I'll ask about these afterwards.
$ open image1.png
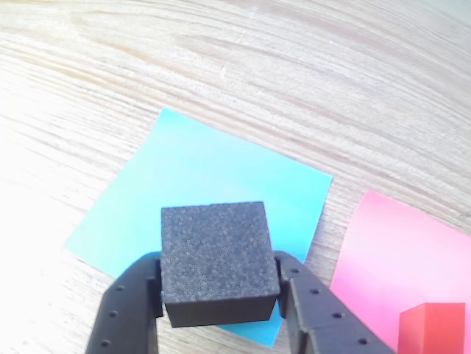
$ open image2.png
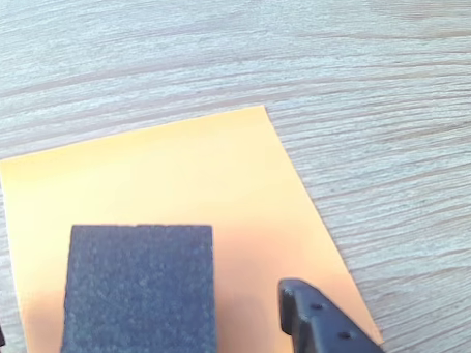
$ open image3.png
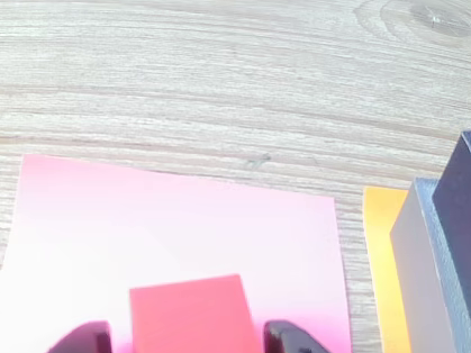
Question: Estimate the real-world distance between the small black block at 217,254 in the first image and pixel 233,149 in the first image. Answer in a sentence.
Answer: It's about 9.6 cm.

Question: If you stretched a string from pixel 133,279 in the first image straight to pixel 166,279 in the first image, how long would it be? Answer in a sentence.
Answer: They're about 1.4 cm apart.

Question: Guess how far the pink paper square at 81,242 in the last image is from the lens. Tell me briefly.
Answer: Somewhere near 16.9 cm.

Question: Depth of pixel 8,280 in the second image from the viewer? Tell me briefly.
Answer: About 15.9 cm from the camera.

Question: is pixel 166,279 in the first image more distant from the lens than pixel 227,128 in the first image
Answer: nope

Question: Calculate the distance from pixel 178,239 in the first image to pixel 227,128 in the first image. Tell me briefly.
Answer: 10.9 cm or so.

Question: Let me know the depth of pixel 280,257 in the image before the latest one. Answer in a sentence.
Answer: It's 17.0 cm away.

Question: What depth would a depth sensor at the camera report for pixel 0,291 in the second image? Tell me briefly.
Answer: Looks like 15.6 cm.

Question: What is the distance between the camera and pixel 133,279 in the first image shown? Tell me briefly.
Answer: Close to 10.5 cm.

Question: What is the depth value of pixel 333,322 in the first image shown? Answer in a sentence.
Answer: The camera is 8.3 cm from pixel 333,322 in the first image shown.

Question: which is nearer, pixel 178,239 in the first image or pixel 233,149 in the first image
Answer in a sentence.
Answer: It looks like pixel 178,239 in the first image is nearer.

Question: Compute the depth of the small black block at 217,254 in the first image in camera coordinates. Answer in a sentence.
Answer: I'd estimate 11.2 cm.

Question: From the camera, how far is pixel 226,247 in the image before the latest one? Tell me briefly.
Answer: Depth: 17.1 cm.

